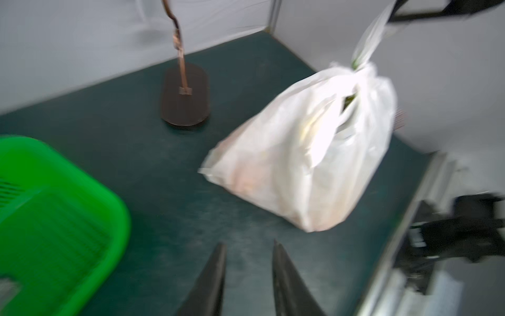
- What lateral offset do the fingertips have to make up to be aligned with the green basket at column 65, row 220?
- I'd say 0.312 metres left.
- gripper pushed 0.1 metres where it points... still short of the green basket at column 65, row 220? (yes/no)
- yes
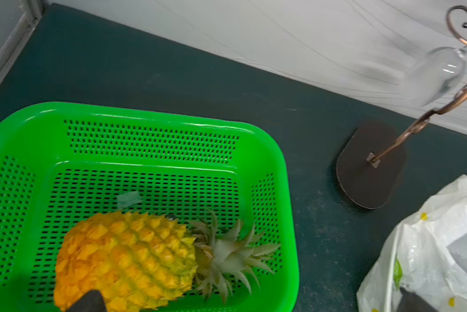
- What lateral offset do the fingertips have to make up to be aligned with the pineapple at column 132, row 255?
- I'd say 0.125 metres left.
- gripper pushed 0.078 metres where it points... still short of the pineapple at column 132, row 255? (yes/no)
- yes
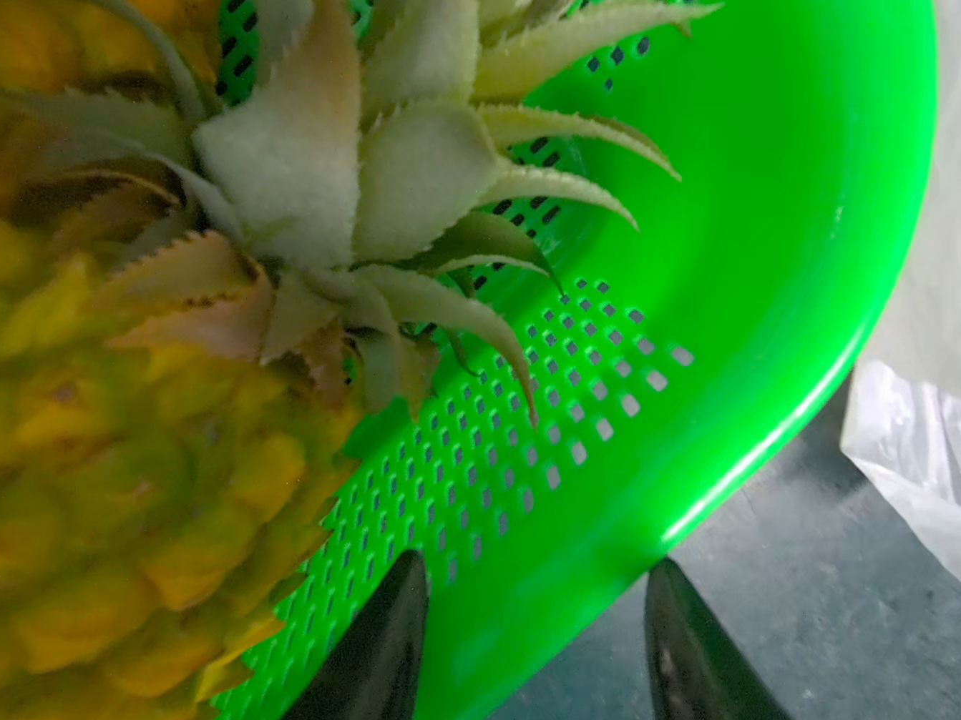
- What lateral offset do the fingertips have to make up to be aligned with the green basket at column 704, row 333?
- I'd say 0.037 metres right.
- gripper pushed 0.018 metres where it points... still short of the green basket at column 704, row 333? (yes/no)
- yes
